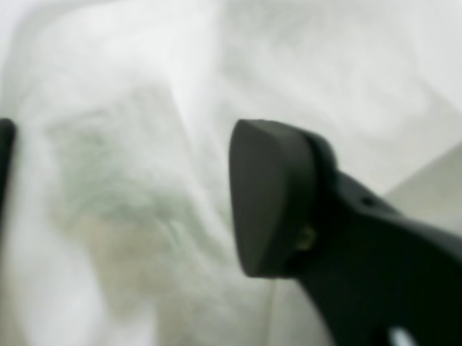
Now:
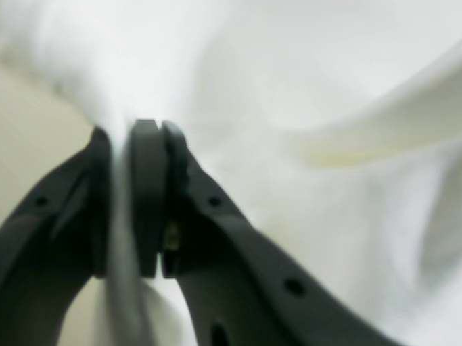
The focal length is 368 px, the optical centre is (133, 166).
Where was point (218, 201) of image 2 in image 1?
on the gripper
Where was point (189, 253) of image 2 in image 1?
on the gripper
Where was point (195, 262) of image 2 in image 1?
on the gripper
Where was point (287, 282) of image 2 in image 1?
on the gripper
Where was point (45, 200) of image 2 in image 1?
on the gripper
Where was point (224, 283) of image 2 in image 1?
on the gripper
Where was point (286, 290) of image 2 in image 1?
on the gripper
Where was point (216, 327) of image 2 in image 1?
on the gripper
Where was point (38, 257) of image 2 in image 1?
on the gripper
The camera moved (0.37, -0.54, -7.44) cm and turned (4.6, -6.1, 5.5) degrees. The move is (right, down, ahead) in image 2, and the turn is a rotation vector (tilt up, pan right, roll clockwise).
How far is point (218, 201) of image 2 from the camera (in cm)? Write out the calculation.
Same point in image 1: it moves with the camera, so can't triangulate
Depth by eye ≈ 8.9 cm
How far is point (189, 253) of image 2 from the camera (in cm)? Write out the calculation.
Same point in image 1: it moves with the camera, so can't triangulate
Depth by eye ≈ 9.2 cm
